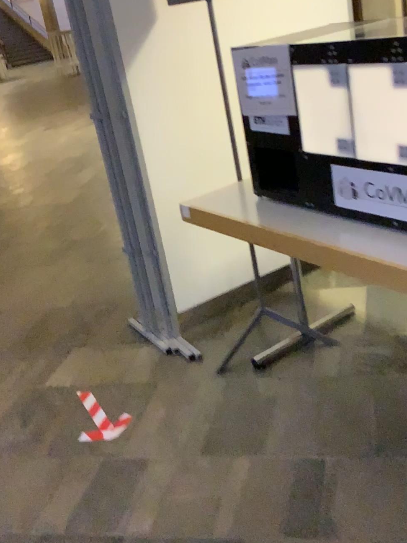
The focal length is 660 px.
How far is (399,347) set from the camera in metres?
2.67

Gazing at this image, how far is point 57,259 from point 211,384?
209 cm

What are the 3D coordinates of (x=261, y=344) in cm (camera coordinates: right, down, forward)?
(25, 31, 291)

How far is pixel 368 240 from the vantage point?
1.80 metres

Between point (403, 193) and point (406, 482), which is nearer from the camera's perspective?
point (403, 193)

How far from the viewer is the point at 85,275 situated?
4.14 m

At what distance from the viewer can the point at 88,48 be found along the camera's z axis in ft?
8.19

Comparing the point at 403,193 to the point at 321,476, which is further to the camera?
the point at 321,476

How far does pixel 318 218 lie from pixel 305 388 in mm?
797

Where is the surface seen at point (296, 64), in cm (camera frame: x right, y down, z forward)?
(27, -60, 190)

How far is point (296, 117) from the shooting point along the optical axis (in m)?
1.99

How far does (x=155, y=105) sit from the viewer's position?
8.62 ft

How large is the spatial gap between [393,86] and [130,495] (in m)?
1.48

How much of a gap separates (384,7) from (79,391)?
85.8 inches

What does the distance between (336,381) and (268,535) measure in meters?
0.78

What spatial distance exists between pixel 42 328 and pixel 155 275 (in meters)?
0.96

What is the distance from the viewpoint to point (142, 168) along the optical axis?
2.67 metres

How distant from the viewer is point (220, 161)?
2.91 meters

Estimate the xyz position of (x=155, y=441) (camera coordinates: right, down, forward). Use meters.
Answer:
(-0.17, 0.60, 2.42)

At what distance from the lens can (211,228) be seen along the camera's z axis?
2.25 m
